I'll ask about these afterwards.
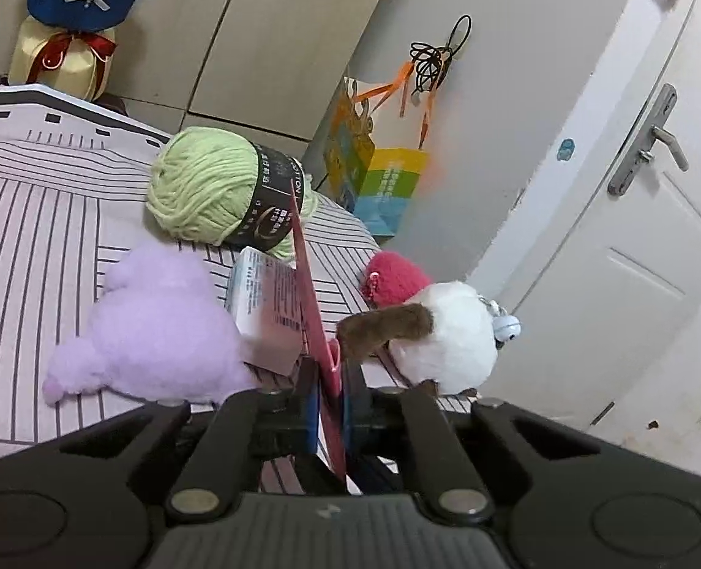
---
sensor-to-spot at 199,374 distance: 185 millimetres
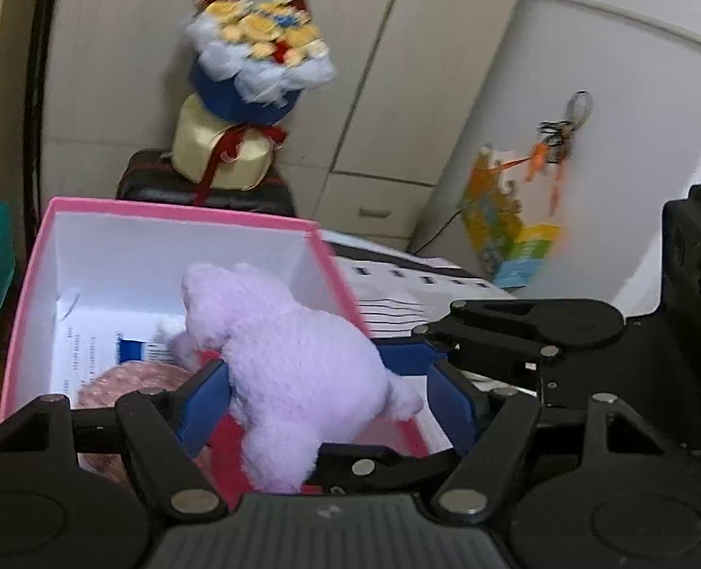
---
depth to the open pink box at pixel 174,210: 308 millimetres
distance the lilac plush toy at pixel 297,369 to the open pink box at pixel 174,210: 207 millimetres
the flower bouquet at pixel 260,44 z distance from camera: 626 millimetres
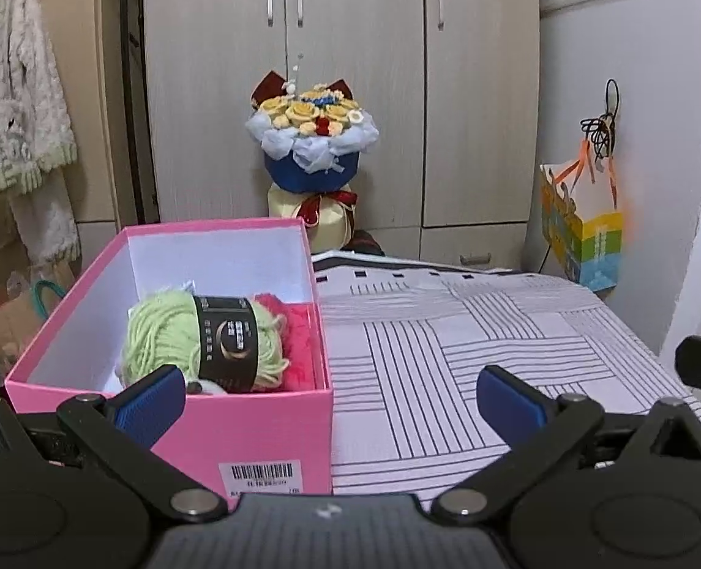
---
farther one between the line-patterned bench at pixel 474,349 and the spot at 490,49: The spot at 490,49
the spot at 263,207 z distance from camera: 1162 millimetres
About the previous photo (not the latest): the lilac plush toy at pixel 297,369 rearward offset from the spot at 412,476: 26 millimetres
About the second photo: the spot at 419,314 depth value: 521 millimetres
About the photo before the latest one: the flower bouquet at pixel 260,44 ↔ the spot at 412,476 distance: 675 millimetres
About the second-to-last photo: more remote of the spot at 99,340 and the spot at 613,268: The spot at 613,268
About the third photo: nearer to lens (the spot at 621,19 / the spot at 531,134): The spot at 621,19
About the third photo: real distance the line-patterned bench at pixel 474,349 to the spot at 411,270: 218 millimetres
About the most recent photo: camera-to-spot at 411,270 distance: 659 millimetres
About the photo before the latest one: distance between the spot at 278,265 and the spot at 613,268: 706 millimetres
